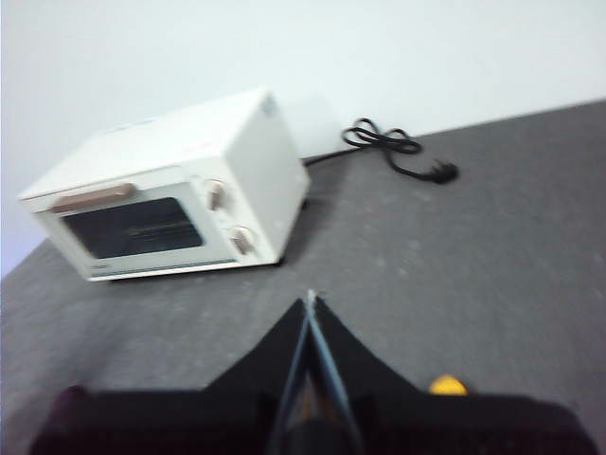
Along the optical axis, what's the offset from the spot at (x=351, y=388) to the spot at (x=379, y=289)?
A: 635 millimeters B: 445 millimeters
B
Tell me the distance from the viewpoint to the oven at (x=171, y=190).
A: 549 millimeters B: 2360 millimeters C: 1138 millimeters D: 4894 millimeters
A
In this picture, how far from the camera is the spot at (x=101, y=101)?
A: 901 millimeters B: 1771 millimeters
A
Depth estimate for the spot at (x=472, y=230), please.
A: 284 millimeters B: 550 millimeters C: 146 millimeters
B
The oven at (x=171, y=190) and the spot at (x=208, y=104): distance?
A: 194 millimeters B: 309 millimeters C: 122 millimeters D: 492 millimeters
A
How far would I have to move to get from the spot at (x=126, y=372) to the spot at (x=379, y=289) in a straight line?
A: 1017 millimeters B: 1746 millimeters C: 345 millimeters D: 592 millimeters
C
